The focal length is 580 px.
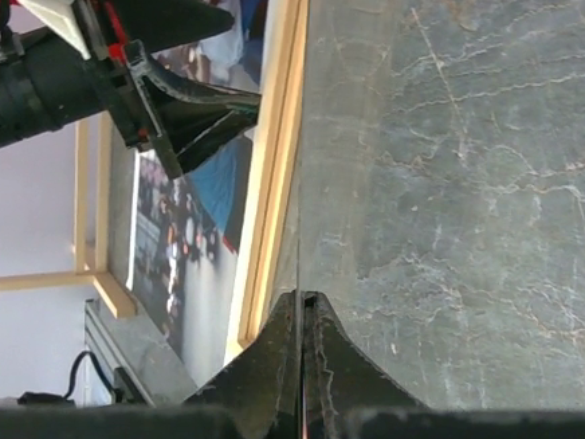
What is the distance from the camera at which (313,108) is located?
1.180 feet

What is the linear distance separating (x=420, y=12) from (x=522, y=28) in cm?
6.1

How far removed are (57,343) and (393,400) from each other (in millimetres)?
972

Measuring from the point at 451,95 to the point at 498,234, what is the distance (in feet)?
0.220

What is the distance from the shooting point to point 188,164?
376 millimetres

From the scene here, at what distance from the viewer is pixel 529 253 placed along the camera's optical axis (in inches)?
9.00

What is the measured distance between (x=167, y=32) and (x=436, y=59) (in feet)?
0.714

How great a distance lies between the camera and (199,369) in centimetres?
51.8

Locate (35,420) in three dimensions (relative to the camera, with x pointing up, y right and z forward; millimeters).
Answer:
(-12, -15, 33)

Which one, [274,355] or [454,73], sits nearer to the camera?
[274,355]

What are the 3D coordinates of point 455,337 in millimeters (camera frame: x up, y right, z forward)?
(-54, 75, 263)

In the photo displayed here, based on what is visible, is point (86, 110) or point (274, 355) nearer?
point (274, 355)

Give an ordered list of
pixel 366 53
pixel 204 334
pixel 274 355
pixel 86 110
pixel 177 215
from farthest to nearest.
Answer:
pixel 177 215, pixel 204 334, pixel 86 110, pixel 366 53, pixel 274 355

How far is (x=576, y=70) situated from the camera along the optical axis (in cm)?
21.1

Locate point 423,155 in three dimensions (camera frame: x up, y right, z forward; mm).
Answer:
(31, 63, 279)

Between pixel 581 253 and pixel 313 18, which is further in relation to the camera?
pixel 313 18

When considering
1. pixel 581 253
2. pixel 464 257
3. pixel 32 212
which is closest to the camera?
pixel 581 253

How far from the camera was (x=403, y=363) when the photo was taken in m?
0.294

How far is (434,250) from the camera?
27.4 centimetres

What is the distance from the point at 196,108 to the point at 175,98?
2.1 cm

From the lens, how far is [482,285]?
249 mm

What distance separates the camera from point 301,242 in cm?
37.5
